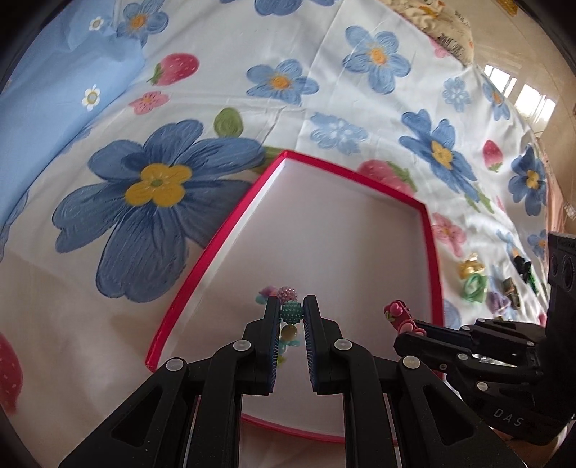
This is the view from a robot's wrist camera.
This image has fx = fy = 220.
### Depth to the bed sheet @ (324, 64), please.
It's about 347 mm away.

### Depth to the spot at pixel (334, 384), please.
It's about 64 mm away.

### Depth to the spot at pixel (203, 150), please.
It's about 261 mm away.

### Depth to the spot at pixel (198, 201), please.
It's about 216 mm away.

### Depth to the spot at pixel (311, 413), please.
It's about 128 mm away.

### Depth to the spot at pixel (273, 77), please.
It's about 350 mm away.

